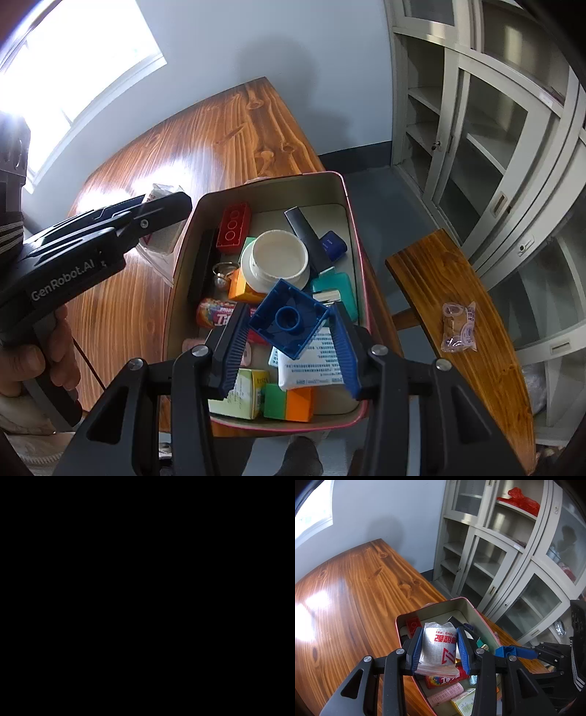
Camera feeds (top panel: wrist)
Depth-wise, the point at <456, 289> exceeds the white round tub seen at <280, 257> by 9.8 inches.
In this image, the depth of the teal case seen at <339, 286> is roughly 8.2 inches.
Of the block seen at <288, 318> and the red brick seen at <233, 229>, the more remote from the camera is the red brick.
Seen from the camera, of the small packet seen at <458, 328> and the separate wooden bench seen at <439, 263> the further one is the separate wooden bench.
